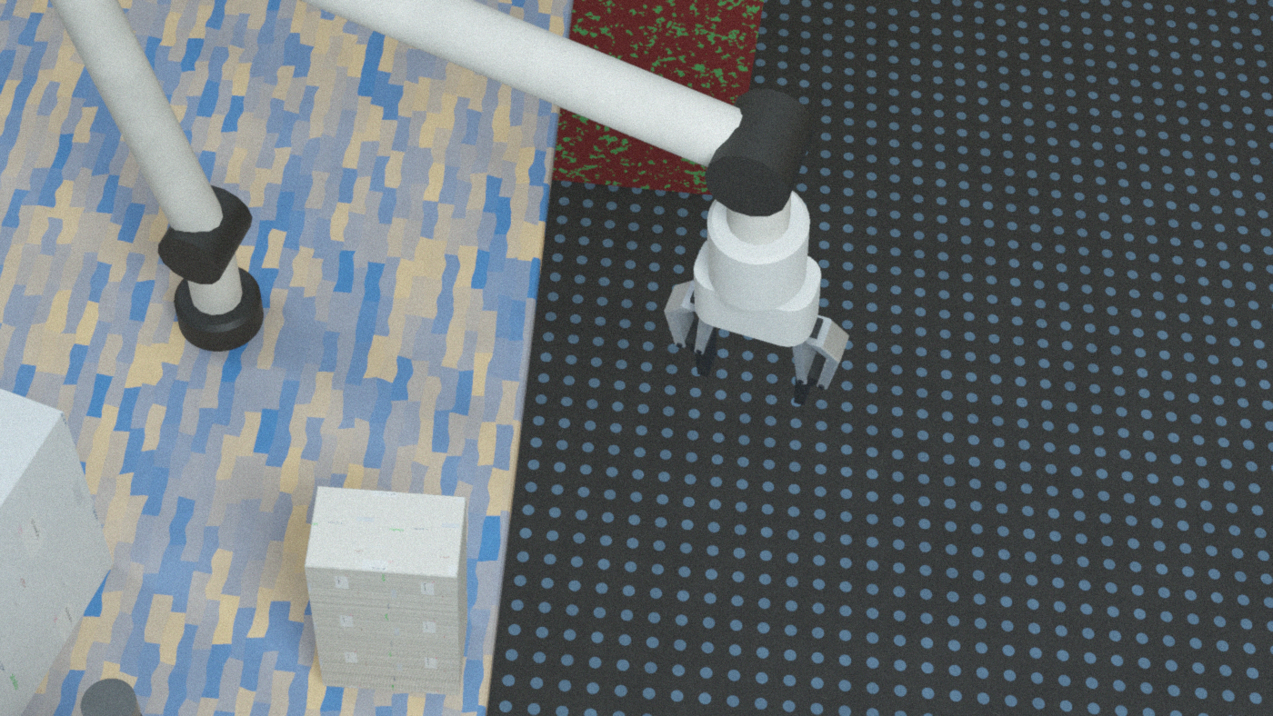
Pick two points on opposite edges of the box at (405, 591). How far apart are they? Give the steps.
Physical span ≈ 10.5 cm
Opposite edges: (308, 585), (466, 596)
Span in the image = √((466 - 308)² + (596 - 585)²) = 158 px
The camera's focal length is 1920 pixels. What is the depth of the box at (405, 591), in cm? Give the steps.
Distance = focal length × physical span / span in the image = 1920 × 10.5 / 158 = 127.6 cm
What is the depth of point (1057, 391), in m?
2.39
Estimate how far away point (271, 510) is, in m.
1.48
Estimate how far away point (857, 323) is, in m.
2.43
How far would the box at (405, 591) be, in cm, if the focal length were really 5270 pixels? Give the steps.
Distance = focal length × physical span / span in the image = 5270 × 10.5 / 158 = 350.2 cm
